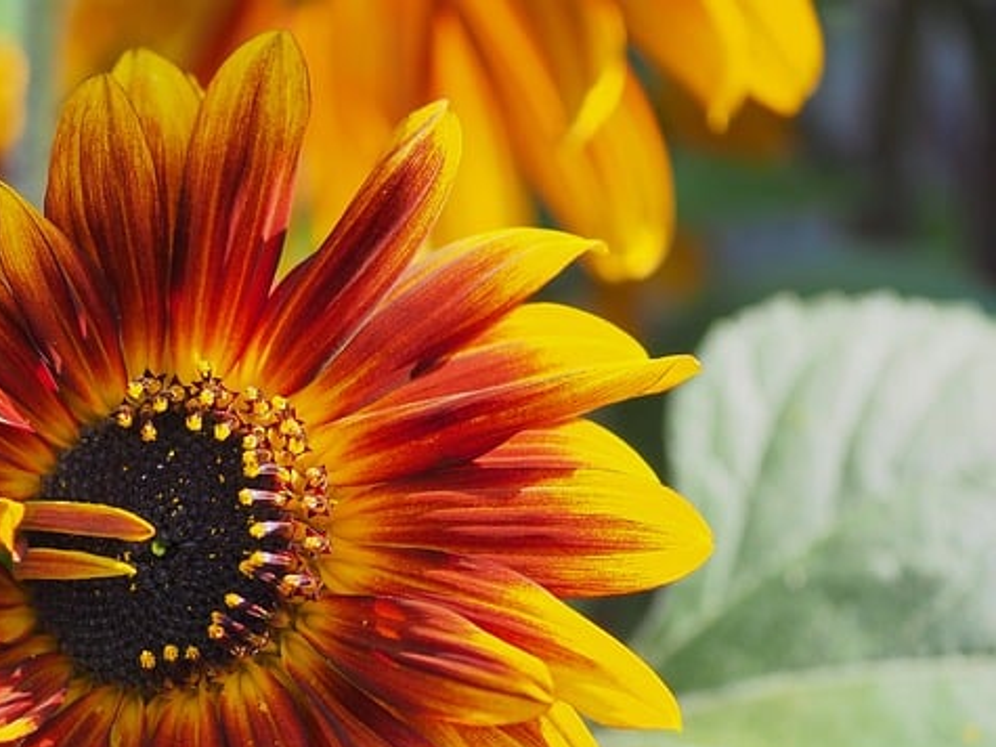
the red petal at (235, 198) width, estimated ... 0.6 inches
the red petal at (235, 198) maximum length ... 2.0 inches
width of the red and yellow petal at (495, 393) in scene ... 0.6 inches
